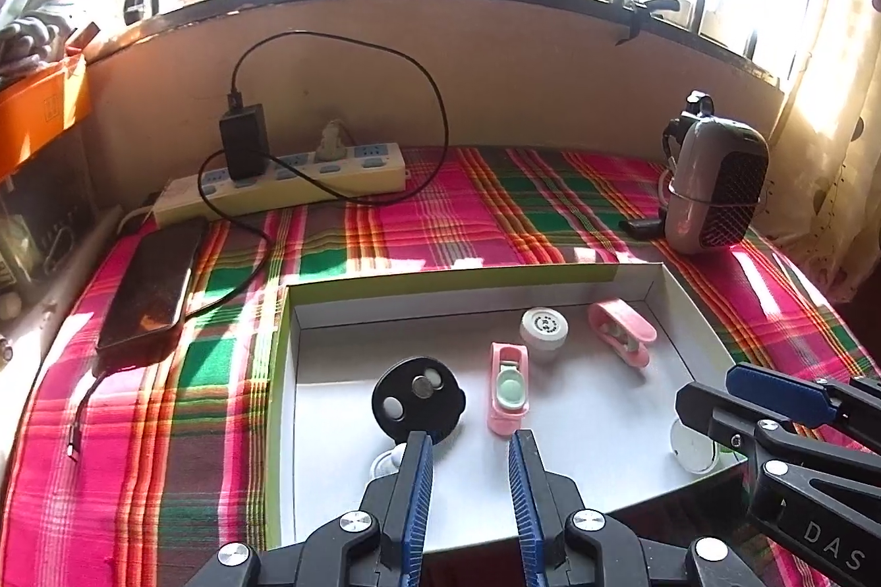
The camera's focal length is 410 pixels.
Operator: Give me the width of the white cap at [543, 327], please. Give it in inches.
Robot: Around 1.1 in.
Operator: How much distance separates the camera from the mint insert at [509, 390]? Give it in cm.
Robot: Around 18.8 cm.
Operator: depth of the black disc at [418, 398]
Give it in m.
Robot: Around 0.183 m.
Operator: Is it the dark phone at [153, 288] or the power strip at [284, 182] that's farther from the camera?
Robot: The power strip.
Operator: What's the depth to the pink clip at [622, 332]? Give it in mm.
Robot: Around 228 mm.
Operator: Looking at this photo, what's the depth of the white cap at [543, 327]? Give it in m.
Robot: Around 0.221 m.
